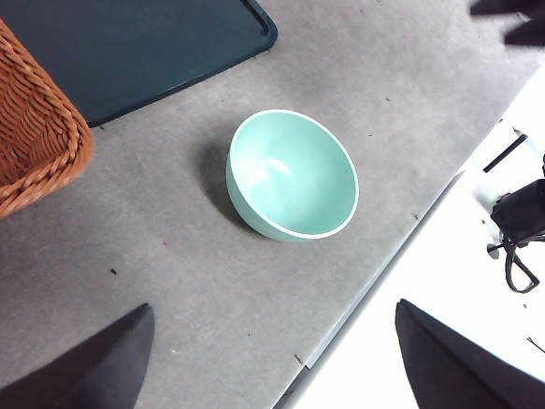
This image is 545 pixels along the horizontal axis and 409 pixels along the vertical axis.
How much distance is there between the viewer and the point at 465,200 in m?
0.518

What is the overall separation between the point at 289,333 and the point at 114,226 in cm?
16.2

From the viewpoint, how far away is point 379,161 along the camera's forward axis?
1.582 ft

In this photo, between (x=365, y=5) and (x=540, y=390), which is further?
(x=365, y=5)

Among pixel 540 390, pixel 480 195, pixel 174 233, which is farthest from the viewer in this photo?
pixel 480 195

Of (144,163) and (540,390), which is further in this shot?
(144,163)

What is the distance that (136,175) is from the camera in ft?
1.137

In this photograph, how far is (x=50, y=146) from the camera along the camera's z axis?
0.914 feet

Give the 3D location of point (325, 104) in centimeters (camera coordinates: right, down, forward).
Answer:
(6.1, -11.4, 48.4)

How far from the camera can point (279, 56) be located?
48.2 centimetres

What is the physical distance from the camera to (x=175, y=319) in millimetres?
312

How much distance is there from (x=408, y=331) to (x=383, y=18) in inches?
23.57

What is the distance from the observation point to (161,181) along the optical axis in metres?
0.354

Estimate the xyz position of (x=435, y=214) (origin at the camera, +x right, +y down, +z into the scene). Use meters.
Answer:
(0.186, 0.012, 0.484)

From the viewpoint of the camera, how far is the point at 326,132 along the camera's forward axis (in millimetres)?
394

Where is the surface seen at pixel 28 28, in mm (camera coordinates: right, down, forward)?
(-202, -145, 356)

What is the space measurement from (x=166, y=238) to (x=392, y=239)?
233 millimetres

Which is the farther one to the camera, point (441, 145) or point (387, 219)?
point (441, 145)

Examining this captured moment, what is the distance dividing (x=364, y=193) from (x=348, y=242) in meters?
0.066

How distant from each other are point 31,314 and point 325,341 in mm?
223

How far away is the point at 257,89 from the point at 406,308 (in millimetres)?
370

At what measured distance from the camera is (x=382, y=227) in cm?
44.1

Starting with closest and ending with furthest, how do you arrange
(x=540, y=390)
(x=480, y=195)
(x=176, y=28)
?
(x=540, y=390), (x=176, y=28), (x=480, y=195)
